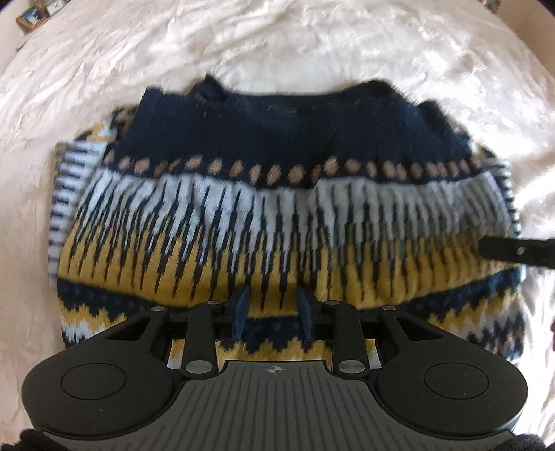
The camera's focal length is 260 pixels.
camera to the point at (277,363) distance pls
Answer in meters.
0.062 m.

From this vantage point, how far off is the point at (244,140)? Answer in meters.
0.181 m.

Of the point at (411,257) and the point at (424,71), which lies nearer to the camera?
The point at (411,257).

